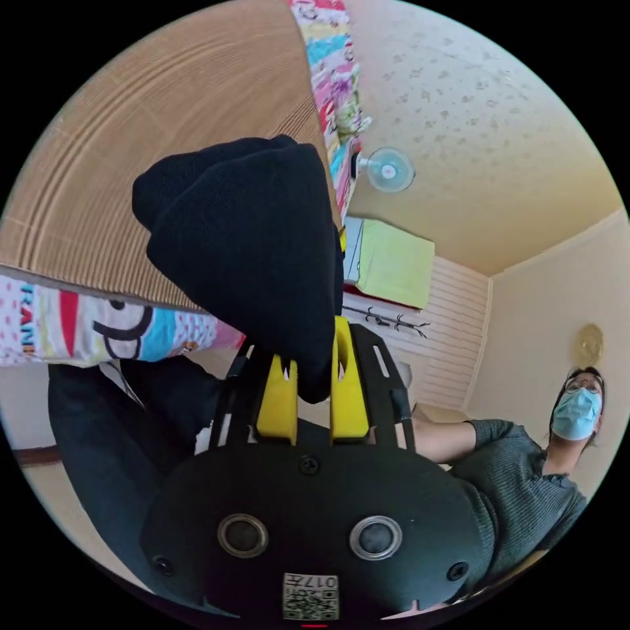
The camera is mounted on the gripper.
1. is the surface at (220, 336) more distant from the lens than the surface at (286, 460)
Yes.
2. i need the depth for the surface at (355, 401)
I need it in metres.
0.073 m.
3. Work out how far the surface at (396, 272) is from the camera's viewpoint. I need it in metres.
1.853 m.
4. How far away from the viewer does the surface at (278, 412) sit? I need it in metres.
0.069 m.
